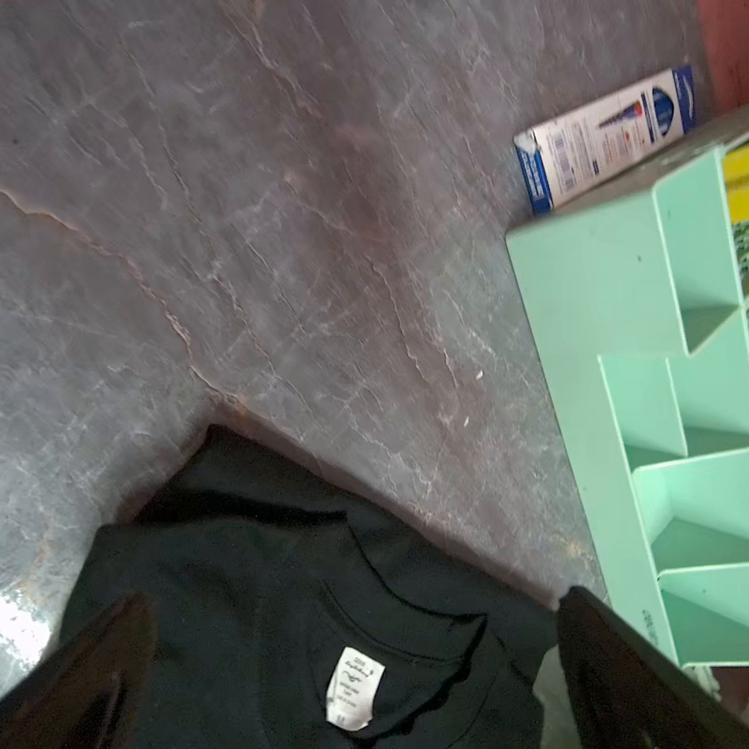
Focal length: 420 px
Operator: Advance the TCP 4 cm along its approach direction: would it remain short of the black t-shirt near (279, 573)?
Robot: Yes.
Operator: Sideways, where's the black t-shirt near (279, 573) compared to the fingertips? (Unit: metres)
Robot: Should be 0.036 m to the left.
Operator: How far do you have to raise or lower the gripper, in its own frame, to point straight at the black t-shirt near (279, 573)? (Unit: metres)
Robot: Move 0.088 m down.
